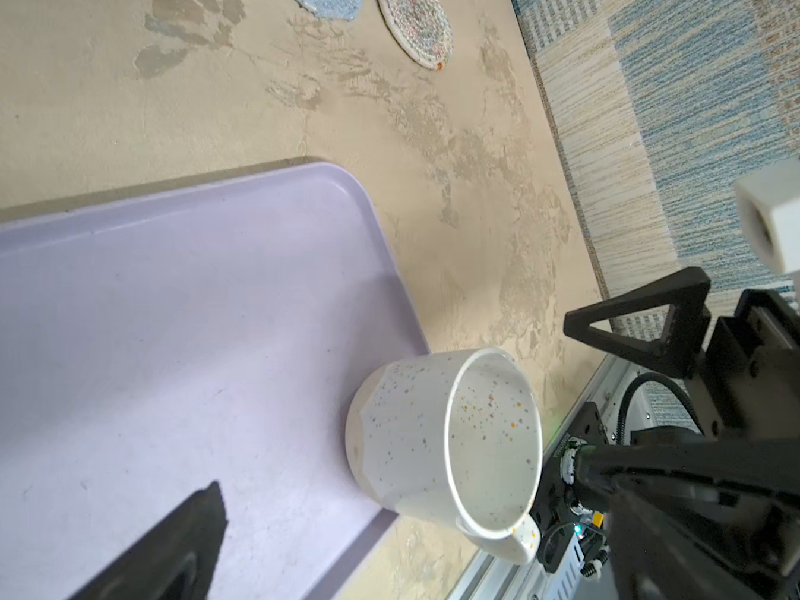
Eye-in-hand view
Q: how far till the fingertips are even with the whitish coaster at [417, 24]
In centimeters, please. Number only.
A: 40.1
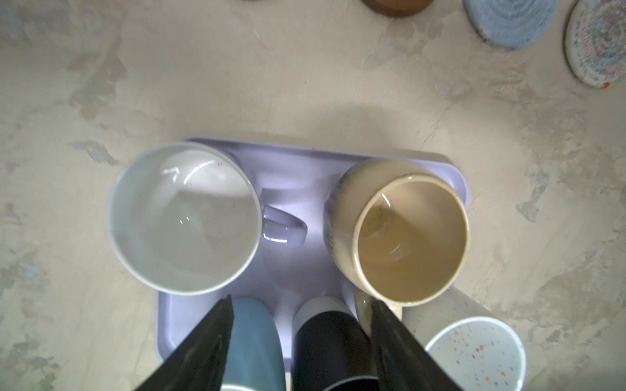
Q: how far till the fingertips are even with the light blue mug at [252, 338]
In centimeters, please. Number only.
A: 4.1
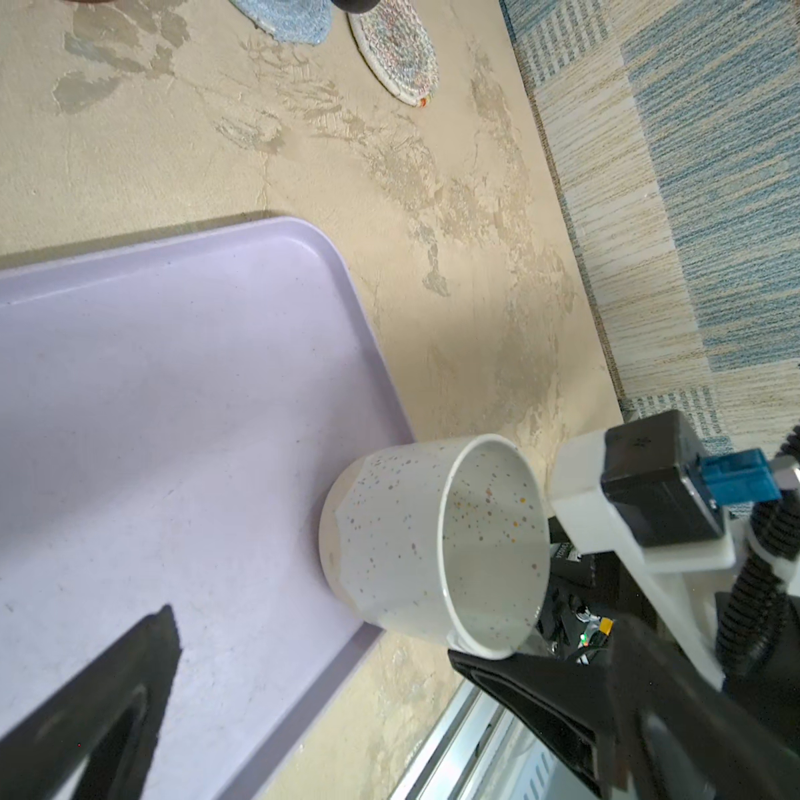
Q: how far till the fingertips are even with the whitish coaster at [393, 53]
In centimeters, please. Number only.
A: 38.3
